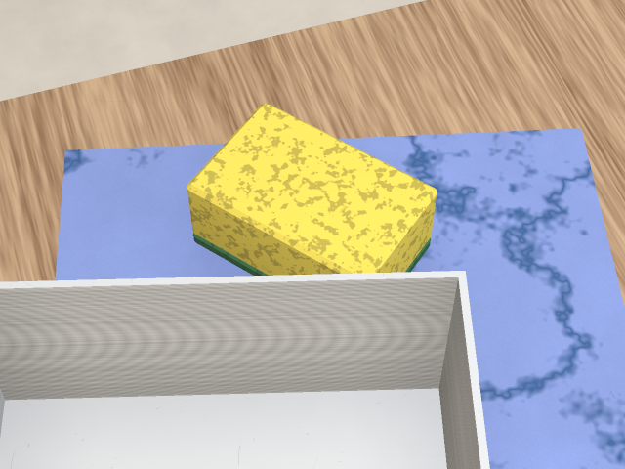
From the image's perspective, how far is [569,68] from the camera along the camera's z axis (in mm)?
613

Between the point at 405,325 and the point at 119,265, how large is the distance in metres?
0.145

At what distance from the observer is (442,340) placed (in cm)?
47.2

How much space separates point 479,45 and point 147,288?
26.1 cm

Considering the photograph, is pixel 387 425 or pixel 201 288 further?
pixel 387 425

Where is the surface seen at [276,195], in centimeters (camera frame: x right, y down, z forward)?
(-1.5, -1.6, 51.3)

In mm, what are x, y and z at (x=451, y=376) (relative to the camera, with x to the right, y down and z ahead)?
(52, 53, 462)

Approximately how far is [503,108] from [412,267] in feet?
0.353

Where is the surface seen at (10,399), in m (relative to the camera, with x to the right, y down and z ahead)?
(-0.122, 0.067, 0.499)

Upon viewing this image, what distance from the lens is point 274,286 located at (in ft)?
1.437

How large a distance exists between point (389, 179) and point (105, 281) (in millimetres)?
139

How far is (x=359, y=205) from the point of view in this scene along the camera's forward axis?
1.673ft

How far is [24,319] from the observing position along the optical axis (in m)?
0.450

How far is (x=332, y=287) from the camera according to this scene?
0.440m

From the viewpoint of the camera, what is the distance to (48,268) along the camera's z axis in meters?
0.543

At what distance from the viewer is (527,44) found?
62.3cm

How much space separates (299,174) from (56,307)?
0.126m

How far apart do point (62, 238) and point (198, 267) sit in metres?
0.064

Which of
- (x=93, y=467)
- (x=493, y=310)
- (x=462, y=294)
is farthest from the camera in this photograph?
(x=493, y=310)

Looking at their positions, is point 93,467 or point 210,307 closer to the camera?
point 210,307

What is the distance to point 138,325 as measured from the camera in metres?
0.457

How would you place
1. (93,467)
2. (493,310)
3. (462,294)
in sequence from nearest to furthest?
(462,294) → (93,467) → (493,310)

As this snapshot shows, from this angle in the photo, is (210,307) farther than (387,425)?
No
